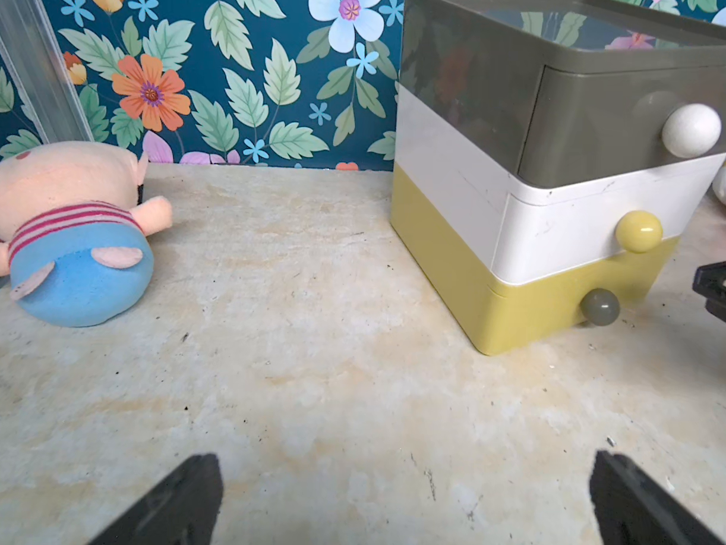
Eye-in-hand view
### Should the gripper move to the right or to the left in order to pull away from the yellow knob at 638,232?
left

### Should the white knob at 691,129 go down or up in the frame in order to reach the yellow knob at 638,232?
down

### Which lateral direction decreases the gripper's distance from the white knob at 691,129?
right

